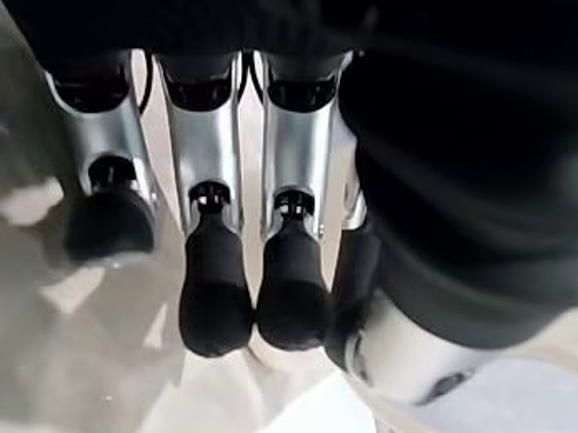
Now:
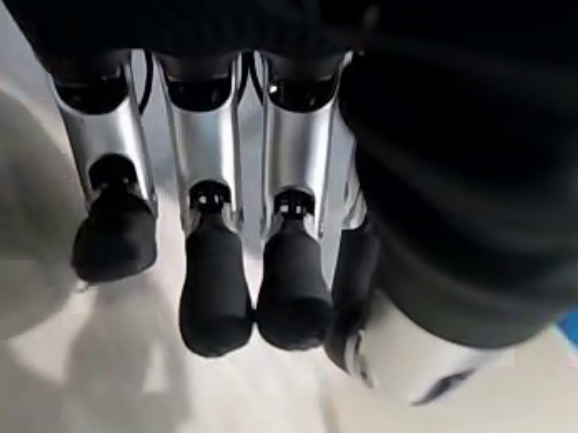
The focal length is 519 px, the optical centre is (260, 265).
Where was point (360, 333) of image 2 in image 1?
on the gripper
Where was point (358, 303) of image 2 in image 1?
on the gripper
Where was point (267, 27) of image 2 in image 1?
on the gripper
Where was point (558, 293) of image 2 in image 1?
on the gripper
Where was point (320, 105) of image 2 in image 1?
on the gripper
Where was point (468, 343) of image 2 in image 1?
on the gripper
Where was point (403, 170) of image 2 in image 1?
on the gripper
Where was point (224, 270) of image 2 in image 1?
on the gripper
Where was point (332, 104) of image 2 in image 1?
on the gripper
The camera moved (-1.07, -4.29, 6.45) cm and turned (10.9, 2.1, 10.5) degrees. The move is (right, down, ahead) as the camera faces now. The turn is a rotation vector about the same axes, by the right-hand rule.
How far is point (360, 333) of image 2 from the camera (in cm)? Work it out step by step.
Match in image 1: it moves with the camera, so can't triangulate
Estimated depth ≈ 12.1 cm
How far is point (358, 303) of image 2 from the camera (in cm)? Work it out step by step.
Match in image 1: it moves with the camera, so can't triangulate
Estimated depth ≈ 12.5 cm
